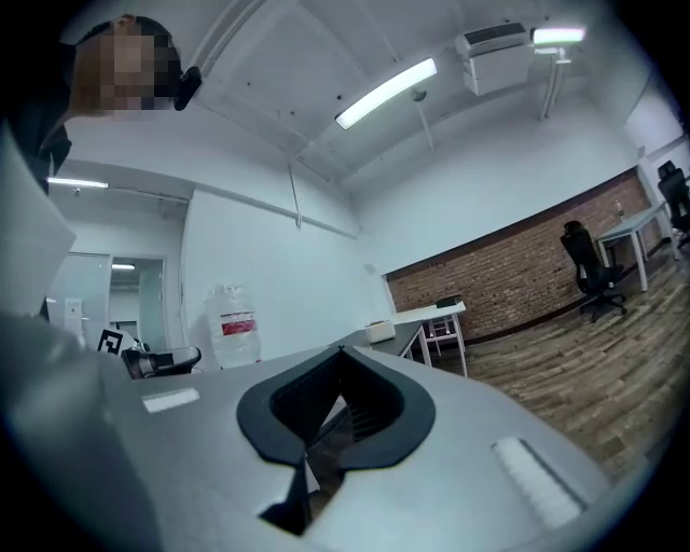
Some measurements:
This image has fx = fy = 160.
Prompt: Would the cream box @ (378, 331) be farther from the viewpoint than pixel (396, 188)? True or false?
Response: False

